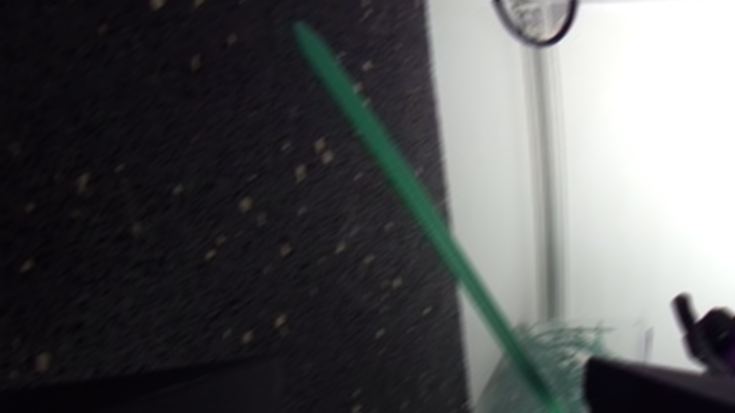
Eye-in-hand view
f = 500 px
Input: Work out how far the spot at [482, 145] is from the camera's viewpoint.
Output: Close to 49.0 centimeters.
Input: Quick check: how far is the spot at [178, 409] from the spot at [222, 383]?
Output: 1.3 centimeters
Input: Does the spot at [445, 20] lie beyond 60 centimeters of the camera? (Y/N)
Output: N
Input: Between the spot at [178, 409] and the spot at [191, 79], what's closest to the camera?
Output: The spot at [178, 409] is the nearer one.
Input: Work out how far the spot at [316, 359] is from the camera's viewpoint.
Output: Somewhere near 24.7 centimeters.
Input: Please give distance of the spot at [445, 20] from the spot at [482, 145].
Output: Best guess: 14.2 centimeters.
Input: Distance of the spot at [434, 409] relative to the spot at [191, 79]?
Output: About 31.3 centimeters, straight-line.
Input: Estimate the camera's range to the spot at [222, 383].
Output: Depth: 7.6 centimeters.
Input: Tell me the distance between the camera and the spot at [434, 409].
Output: About 37.5 centimeters.
